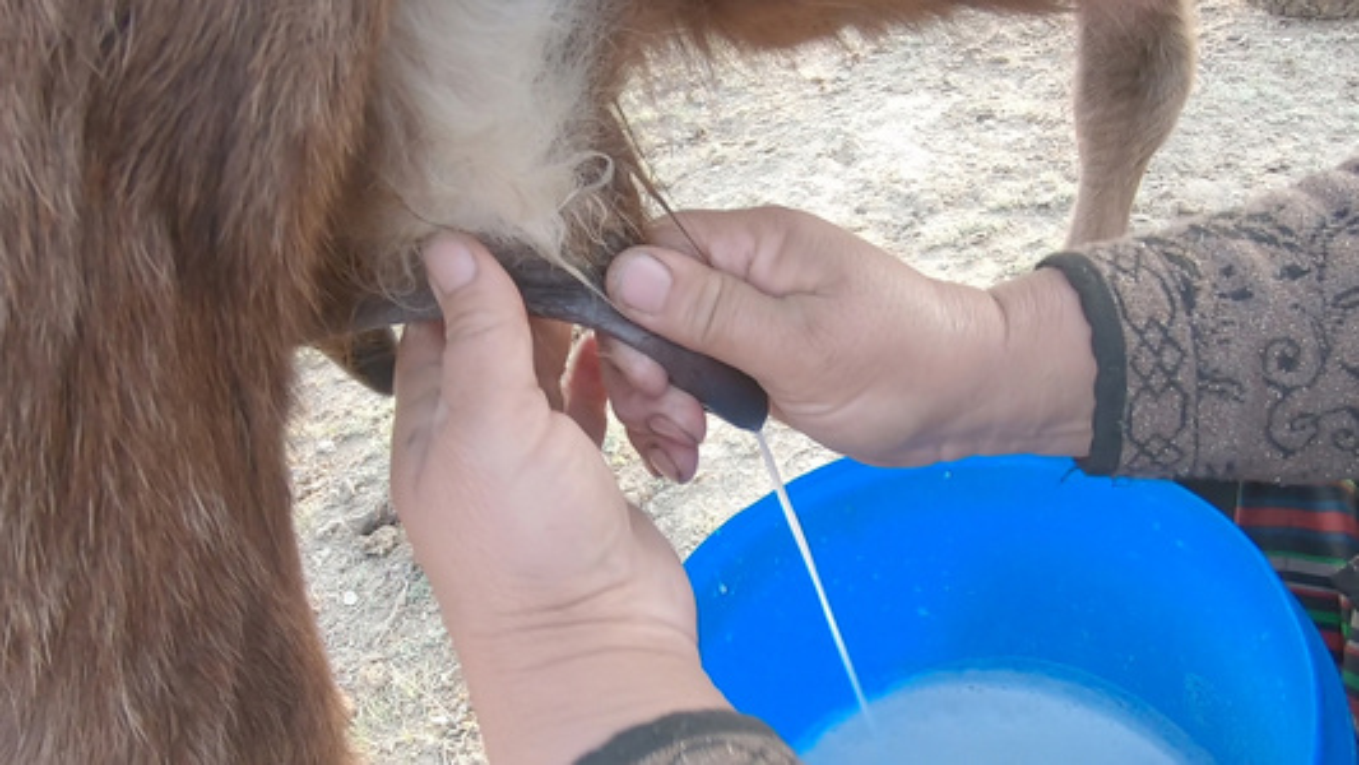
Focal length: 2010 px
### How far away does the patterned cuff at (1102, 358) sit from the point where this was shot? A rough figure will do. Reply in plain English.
Its depth is about 27 inches.

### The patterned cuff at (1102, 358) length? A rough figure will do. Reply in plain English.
Somewhere around 3 inches.

